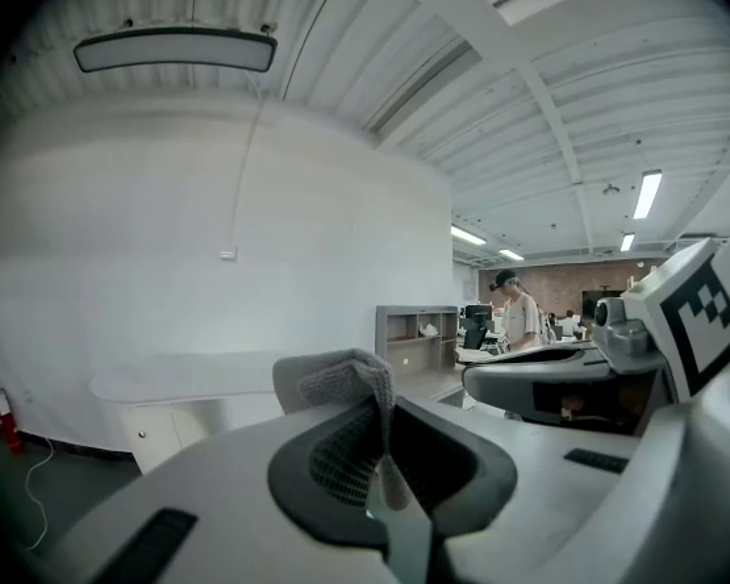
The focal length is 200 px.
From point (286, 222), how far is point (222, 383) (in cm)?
95.6

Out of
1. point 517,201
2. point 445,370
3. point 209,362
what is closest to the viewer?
point 209,362

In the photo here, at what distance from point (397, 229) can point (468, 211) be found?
7.258 feet

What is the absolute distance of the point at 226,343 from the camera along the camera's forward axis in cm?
100.7

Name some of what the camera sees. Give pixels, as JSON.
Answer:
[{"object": "cloth", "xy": [351, 383]}]

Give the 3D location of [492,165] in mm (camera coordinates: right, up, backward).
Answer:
(1429, 1492, -1803)

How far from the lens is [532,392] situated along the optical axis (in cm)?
8.2

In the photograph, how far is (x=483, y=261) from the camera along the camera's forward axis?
4675 millimetres

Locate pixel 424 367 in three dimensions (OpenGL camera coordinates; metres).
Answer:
(0.560, -0.729, -1.773)

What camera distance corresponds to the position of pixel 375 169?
61.54 inches

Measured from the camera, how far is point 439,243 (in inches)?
77.00

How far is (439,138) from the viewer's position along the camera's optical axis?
5.200 ft

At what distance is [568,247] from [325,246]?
6480 mm

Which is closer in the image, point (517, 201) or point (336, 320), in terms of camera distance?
point (336, 320)

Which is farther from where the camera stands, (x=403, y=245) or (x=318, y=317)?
(x=403, y=245)

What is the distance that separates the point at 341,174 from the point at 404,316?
1.245 m

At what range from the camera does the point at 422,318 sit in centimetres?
169.3

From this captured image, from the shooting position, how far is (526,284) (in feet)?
15.949
